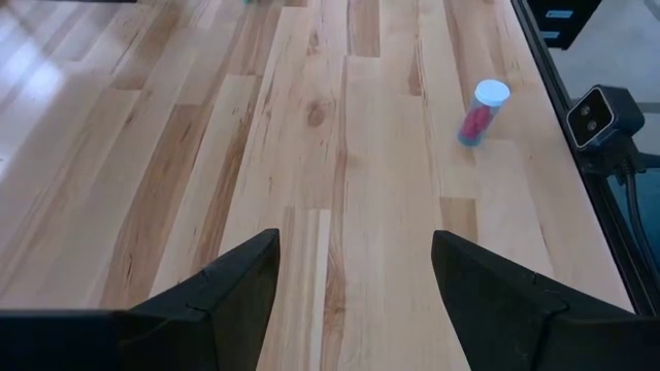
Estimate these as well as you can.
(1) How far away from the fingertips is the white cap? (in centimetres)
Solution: 23.1 centimeters
